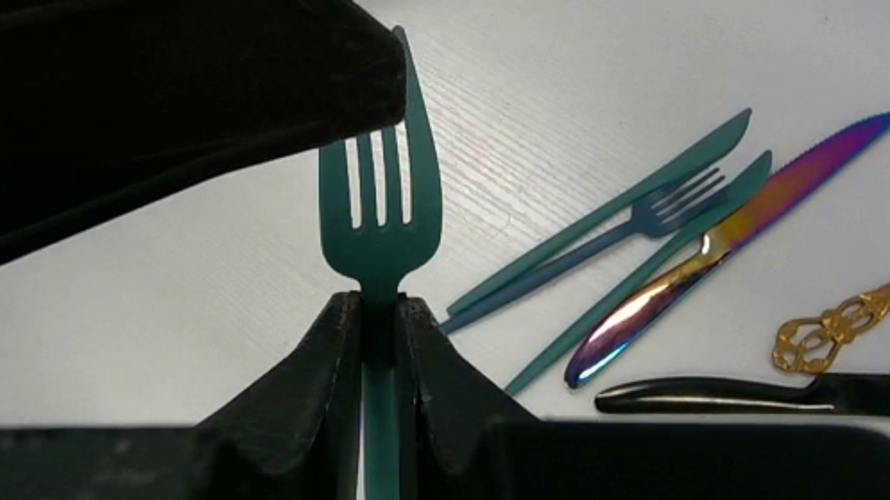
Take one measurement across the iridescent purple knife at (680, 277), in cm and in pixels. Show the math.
Real size ≈ 20.2 cm
Edges: (565, 374), (875, 115)
Size in pixels = √((875 − 565)² + (374 − 115)²) = 404 px
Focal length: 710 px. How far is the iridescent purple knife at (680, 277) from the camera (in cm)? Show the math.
Distance = focal length × real size ÷ size in pixels = 710 × 20.2 ÷ 404 = 35.5 cm
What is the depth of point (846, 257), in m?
0.333
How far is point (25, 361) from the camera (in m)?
0.409
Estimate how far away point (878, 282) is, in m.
0.327
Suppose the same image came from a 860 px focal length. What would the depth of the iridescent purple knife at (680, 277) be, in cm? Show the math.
Distance = focal length × real size ÷ size in pixels = 860 × 20.2 ÷ 404 = 43.0 cm
